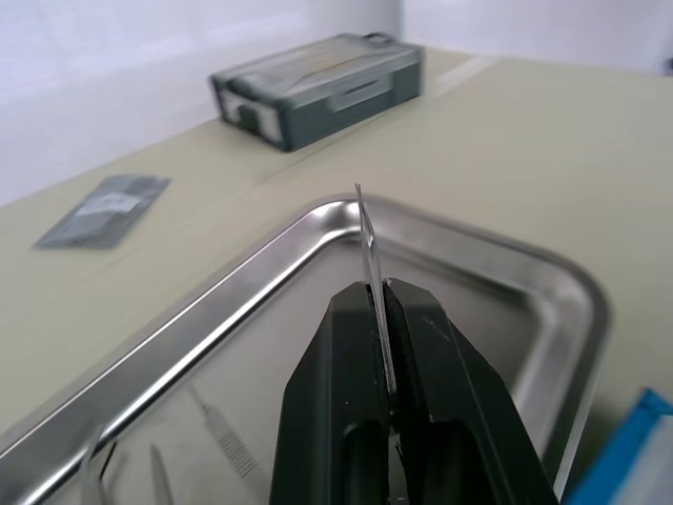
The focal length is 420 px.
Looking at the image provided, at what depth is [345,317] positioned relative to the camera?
77 mm

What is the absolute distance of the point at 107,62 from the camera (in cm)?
54.7

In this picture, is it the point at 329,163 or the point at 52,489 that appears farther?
the point at 329,163

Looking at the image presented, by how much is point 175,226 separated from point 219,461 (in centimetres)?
21.8

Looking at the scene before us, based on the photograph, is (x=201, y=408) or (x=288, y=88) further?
(x=288, y=88)

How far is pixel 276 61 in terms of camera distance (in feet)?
1.690

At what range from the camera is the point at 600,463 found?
5.58 inches

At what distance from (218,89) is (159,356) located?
39.1 centimetres

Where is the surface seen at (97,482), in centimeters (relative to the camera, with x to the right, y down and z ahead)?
(-10.8, 10.4, 18.5)

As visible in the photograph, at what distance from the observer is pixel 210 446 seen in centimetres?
19.2

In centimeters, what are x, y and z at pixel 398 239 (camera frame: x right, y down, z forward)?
(4.3, -0.9, 29.5)

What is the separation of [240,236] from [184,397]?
0.138 m

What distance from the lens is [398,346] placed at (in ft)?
0.243

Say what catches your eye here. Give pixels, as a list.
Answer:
- thin silver instrument (370, 247)

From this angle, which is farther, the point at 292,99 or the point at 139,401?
the point at 292,99

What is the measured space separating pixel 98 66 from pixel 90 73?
0.013m

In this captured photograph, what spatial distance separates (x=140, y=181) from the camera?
0.432 meters

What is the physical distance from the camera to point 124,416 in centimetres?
21.1
